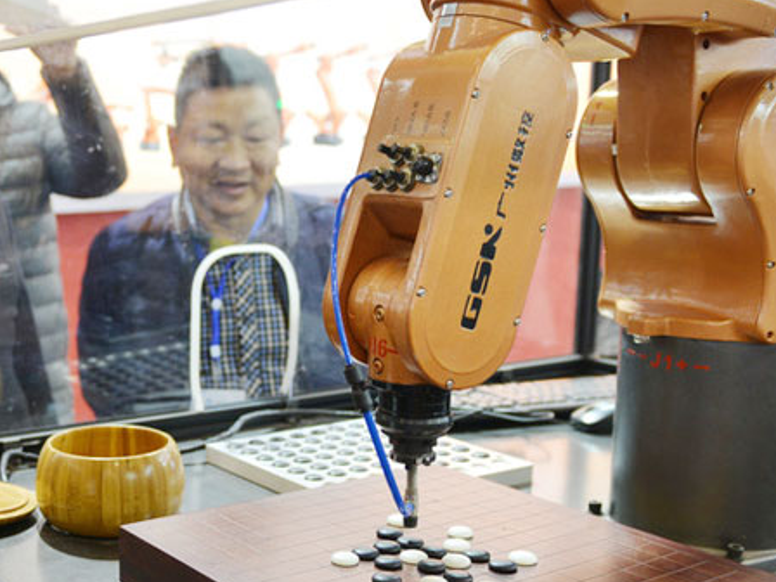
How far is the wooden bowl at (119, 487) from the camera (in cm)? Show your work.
Endpoints: (35, 481), (185, 481)
Real span ≈ 19.7 cm
Span in the image = 185 - 35 = 150 px
Focal length ≈ 1050 px
Distance from the camera = focal length * real span / span in the image = 1050 * 19.7 / 150 = 137.9 cm
